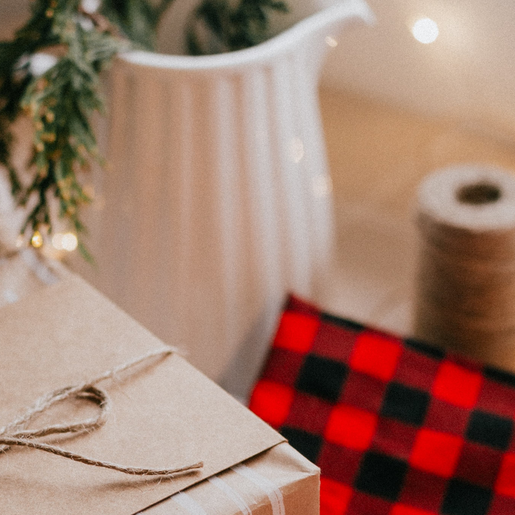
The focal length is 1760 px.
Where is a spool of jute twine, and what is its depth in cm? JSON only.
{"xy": [476, 262], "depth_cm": 79.9}
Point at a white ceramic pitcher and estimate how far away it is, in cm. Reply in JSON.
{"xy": [220, 179], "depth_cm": 73.3}
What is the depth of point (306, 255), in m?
0.789
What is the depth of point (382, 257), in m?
0.939
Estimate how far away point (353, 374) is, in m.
0.759
